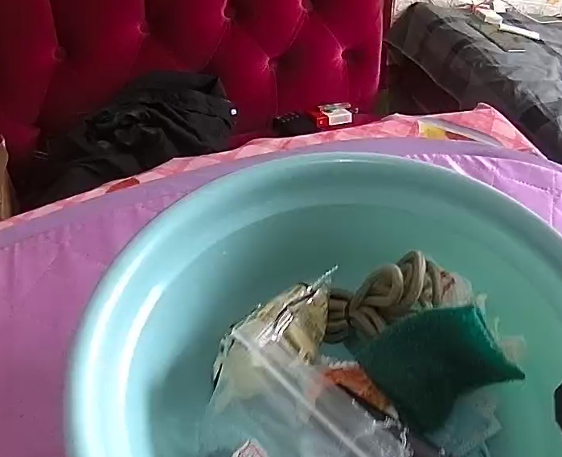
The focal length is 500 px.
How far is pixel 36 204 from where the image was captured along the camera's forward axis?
31.69 inches

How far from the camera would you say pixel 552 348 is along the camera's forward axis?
238mm

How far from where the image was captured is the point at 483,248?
0.272 m

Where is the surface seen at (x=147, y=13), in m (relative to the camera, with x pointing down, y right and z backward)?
(-0.454, -0.266, -0.929)

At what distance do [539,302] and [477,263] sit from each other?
4.4 centimetres

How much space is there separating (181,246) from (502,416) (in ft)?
0.677

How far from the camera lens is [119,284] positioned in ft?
0.725

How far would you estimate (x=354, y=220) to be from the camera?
293 millimetres

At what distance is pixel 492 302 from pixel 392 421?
0.106 metres

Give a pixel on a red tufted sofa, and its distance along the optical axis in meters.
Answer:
(170, 13), 0.938 meters

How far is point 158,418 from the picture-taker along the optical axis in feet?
0.729

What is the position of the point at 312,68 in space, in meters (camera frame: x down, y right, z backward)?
(-0.371, 0.070, -1.099)

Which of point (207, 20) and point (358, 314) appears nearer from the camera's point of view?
point (358, 314)

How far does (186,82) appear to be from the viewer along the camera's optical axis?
916mm

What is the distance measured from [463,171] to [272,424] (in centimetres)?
31.1

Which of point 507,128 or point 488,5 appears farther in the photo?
point 488,5

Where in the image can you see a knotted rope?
(387,286)

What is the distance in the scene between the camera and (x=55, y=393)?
0.273m

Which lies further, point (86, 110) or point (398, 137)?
point (86, 110)
